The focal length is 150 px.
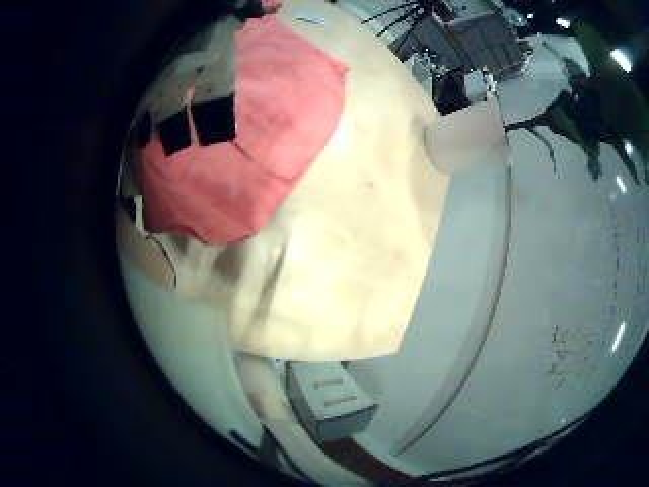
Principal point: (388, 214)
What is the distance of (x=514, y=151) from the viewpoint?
2.556ft

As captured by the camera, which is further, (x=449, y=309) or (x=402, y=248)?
(x=449, y=309)

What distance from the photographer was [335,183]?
236mm

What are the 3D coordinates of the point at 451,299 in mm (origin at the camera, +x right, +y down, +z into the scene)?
(321, 439, 691)

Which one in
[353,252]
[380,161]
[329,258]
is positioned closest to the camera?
[329,258]

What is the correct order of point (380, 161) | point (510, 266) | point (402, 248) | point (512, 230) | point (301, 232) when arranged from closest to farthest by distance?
point (301, 232) → point (380, 161) → point (402, 248) → point (510, 266) → point (512, 230)

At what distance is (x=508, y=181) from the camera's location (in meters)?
0.751

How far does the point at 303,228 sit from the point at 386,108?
1.013ft

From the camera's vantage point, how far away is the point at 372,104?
28.2 cm

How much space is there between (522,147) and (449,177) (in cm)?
78.2

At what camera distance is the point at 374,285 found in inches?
11.26

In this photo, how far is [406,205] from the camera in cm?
35.0

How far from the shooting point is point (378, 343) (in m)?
0.288

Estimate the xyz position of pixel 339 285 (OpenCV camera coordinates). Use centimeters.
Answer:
(-8.4, 12.0, 23.7)

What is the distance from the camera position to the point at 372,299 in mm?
282

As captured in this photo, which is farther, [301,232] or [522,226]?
[522,226]

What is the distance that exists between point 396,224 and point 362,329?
9.28 inches

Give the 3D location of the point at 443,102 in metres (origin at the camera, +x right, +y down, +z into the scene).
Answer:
(0.389, -0.809, 0.906)

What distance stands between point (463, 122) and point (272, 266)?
0.472 m

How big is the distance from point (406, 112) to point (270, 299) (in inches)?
19.13

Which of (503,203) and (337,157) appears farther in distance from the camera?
(503,203)

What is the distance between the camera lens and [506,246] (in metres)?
0.635

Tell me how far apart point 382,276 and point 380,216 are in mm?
126
